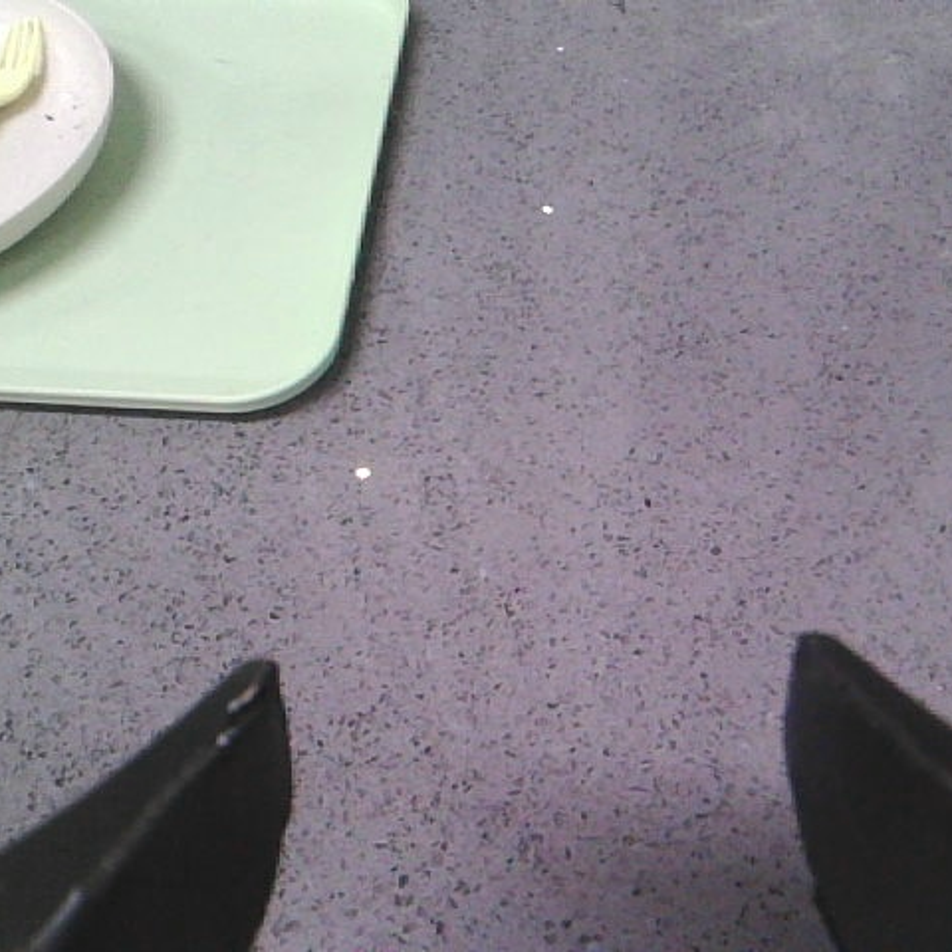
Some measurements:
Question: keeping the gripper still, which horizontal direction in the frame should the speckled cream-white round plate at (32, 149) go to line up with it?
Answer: right

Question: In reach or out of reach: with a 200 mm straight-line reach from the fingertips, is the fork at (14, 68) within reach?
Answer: no

